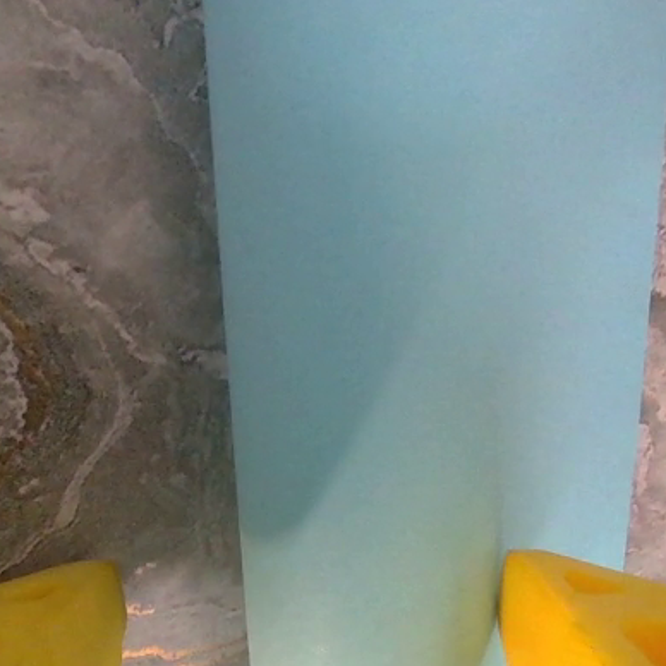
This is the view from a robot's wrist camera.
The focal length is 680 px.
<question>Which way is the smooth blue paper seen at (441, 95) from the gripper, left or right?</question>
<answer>right</answer>
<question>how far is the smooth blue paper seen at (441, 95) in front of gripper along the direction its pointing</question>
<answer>~0.8 in</answer>
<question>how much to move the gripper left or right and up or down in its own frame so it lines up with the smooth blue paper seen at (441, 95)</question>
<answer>0.7 in right and 2.5 in up</answer>
